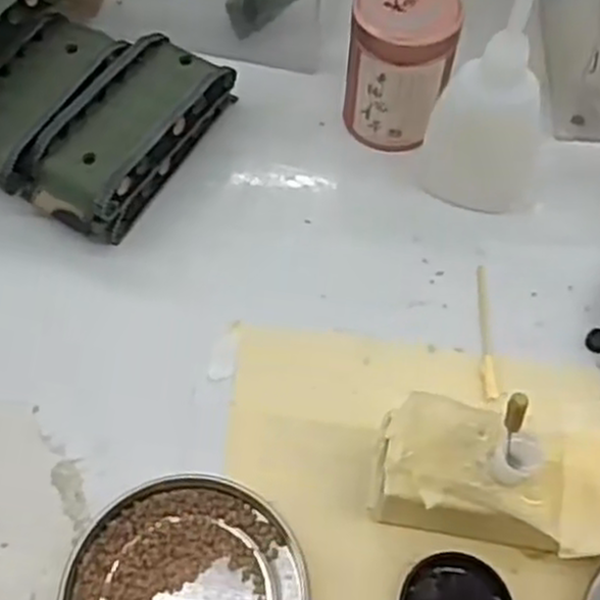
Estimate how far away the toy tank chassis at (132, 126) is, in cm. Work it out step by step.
Edges: (188, 52), (55, 218)
True span: about 9.2 cm
Span in pixels = sqrt((188 - 55)^2 + (218 - 52)^2) = 213 px
Focal length: about 800 px
Depth = focal length * true span / span in pixels = 800 * 9.2 / 213 = 34.6 cm
